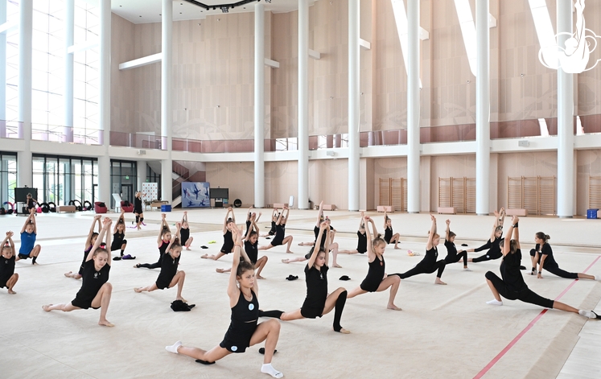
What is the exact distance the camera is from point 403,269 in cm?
1026

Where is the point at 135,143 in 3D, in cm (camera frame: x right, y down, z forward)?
(-1254, -349, 3440)

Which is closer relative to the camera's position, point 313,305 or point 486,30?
point 313,305

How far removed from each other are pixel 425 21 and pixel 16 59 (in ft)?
99.3

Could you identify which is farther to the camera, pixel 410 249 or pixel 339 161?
pixel 339 161

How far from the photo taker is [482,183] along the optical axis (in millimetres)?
28363

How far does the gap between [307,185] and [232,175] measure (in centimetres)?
822

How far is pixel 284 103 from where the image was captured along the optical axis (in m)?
39.7

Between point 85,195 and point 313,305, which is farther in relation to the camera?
point 85,195

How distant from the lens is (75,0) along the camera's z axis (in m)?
36.5

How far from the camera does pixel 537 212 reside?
29133mm

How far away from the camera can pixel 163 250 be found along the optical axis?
28.5 ft

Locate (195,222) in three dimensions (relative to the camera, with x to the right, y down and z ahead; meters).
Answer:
(-5.38, 1.68, 23.14)

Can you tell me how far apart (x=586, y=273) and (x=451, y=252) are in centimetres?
290

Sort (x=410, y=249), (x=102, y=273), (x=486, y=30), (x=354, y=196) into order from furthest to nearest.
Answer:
1. (x=354, y=196)
2. (x=486, y=30)
3. (x=410, y=249)
4. (x=102, y=273)

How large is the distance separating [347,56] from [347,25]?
2.44m

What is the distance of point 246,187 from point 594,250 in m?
30.5

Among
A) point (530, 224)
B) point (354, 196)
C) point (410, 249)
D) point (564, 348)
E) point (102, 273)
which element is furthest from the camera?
point (354, 196)

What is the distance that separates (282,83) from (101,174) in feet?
55.3

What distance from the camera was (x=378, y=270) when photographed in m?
6.54

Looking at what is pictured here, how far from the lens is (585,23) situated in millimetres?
27595

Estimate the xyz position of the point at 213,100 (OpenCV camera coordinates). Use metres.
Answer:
(-7.86, -8.09, 40.94)

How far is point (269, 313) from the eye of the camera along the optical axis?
5.91 m
